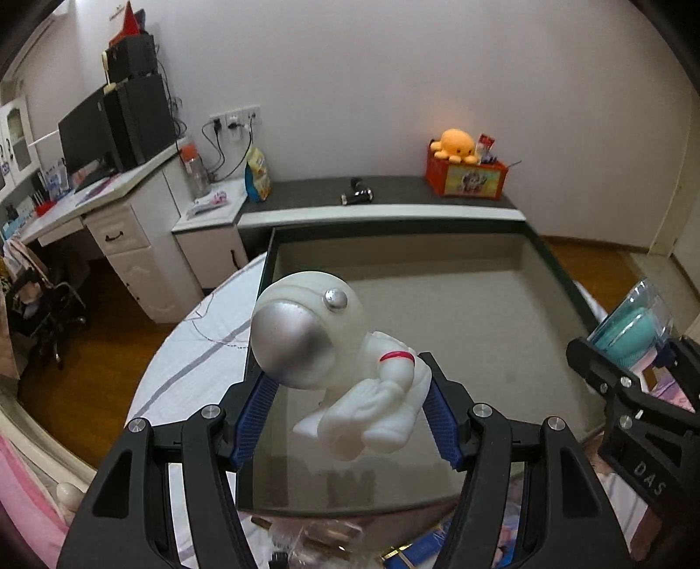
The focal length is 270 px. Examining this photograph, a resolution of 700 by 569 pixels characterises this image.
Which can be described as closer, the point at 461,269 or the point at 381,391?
the point at 381,391

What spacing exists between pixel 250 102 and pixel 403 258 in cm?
108.8

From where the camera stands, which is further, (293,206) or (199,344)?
(293,206)

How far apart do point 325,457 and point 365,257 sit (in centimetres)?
18.9

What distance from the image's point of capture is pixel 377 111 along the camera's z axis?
37.79 inches

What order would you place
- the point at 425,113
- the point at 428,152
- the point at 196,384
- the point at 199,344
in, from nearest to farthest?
the point at 196,384 < the point at 199,344 < the point at 425,113 < the point at 428,152

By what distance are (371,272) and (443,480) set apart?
0.670ft

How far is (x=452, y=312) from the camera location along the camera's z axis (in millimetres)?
238

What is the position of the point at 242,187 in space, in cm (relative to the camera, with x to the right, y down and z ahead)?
(-44.8, -44.7, 107.3)

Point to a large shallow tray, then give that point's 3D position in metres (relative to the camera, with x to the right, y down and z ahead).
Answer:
[438, 272], at (0.100, -0.017, 0.274)

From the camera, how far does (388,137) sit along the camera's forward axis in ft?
3.423

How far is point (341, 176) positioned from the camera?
1.183 metres

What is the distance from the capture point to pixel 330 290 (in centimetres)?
8.7

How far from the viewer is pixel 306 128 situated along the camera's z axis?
1.009 meters

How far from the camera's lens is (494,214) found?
0.933 m

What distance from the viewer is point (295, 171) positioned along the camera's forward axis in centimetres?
115.7

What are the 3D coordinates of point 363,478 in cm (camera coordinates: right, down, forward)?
(1.3, 12.5, 14.6)

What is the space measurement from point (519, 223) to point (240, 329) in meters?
0.317
